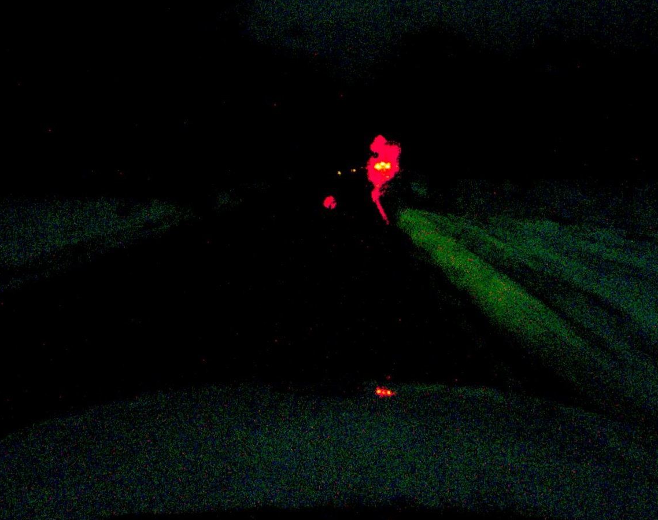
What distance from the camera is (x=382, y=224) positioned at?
1448cm

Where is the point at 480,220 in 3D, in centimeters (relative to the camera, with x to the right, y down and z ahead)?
(488, -134, 1816)

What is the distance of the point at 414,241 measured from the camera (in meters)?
11.7

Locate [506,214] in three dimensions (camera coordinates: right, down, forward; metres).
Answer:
(6.24, -1.66, 19.81)

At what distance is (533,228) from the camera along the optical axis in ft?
54.0

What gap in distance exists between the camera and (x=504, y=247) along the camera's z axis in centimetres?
1189

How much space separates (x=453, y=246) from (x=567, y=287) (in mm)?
2719

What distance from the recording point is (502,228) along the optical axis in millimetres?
15219

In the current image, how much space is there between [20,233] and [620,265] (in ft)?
57.2

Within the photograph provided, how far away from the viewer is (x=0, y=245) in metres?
16.3

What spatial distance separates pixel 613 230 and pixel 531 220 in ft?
8.44

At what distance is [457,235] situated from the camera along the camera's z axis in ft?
40.4

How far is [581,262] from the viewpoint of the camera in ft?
35.0

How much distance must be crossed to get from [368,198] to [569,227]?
11.0 m

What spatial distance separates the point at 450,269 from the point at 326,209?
1120 centimetres

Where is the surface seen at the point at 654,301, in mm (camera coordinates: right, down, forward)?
(4427, 489, 7934)

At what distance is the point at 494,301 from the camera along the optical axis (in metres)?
6.63
